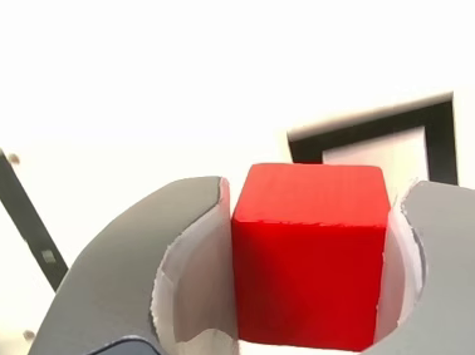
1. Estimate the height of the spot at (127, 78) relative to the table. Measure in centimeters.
roughly 0.0 centimeters
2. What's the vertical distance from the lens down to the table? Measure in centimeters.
roughly 28.4 centimeters
